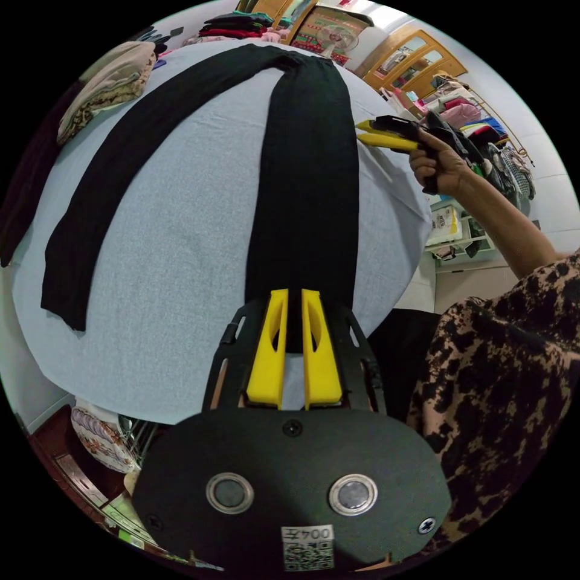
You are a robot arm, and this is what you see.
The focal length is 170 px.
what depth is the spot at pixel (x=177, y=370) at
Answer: 0.158 m
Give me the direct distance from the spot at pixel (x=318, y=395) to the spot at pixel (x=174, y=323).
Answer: 0.170 m
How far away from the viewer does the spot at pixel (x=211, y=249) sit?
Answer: 0.172 m
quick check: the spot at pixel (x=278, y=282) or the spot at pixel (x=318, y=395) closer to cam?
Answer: the spot at pixel (x=318, y=395)
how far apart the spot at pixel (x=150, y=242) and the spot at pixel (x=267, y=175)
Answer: 0.168 m
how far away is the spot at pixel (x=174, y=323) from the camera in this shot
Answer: 0.159 m
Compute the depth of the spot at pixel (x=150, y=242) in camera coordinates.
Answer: 0.148 m
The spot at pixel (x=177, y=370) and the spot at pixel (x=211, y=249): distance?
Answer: 0.144 m
